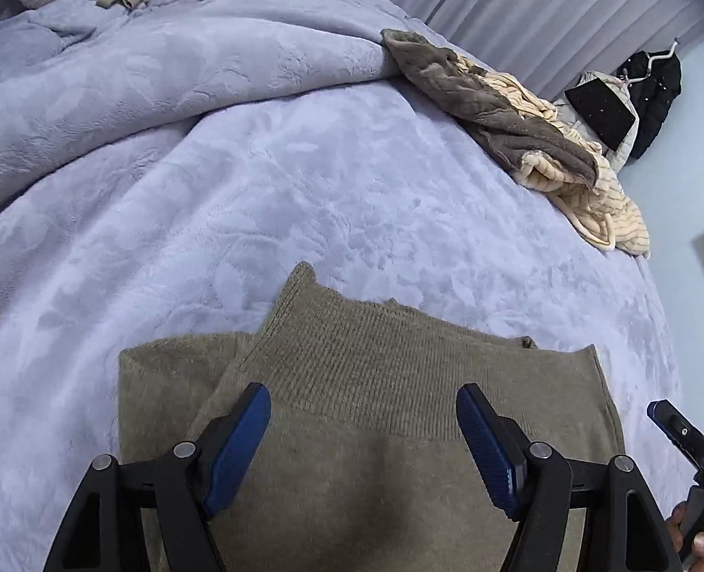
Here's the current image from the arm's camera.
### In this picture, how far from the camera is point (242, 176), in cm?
20.7 centimetres

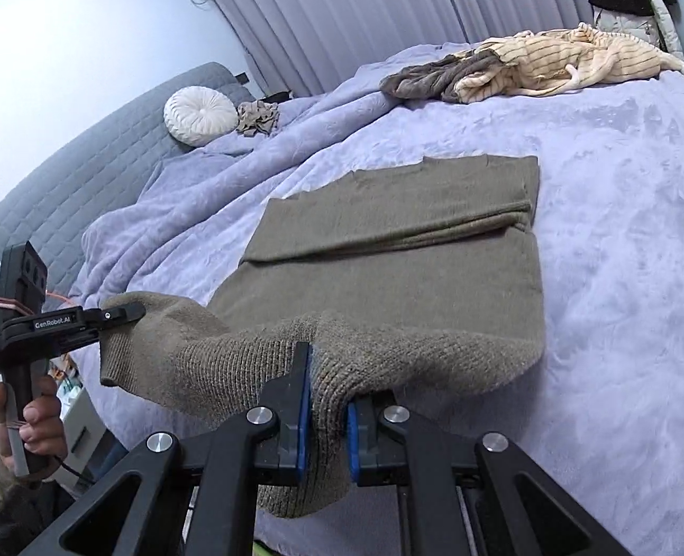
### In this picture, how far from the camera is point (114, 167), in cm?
104.4 centimetres

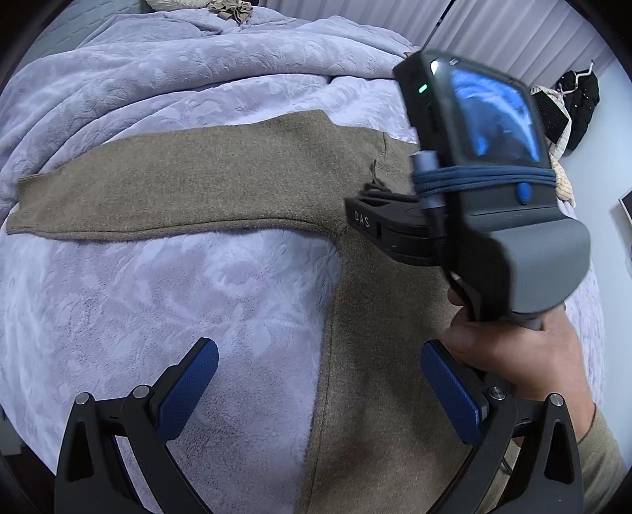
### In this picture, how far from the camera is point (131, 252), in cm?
14.4 centimetres

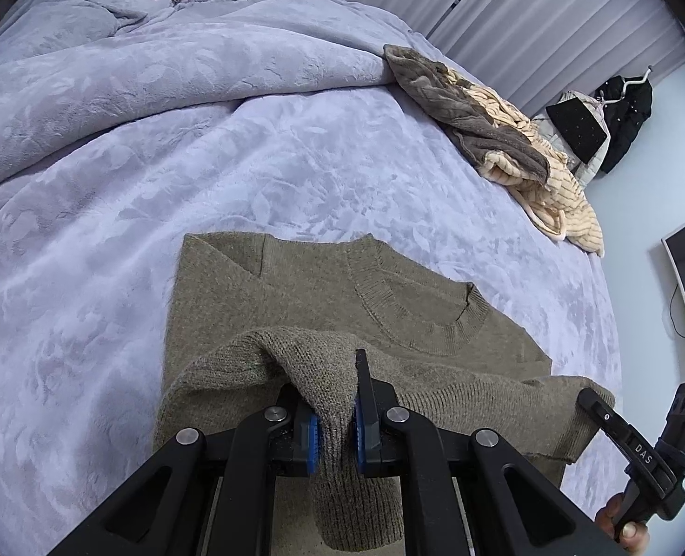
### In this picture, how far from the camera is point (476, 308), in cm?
30.0 centimetres

